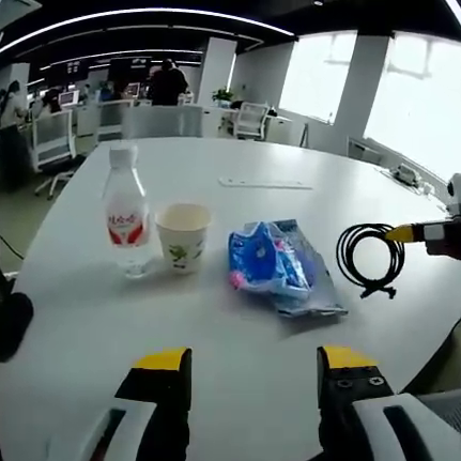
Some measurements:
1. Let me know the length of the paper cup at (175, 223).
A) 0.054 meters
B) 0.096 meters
B
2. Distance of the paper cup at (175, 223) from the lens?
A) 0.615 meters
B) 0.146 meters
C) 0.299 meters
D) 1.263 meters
C
